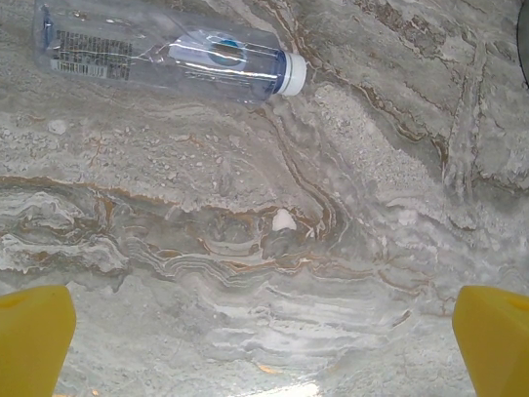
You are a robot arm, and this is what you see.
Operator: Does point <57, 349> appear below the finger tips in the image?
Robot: Yes.
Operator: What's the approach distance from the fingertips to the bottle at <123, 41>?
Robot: About 16.5cm, forward only.
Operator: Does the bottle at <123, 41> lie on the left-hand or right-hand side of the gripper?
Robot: The answer is left.
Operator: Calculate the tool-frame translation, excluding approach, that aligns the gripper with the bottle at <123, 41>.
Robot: Shift 8.3cm to the left and 4.0cm up.
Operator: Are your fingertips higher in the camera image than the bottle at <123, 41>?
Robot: No.
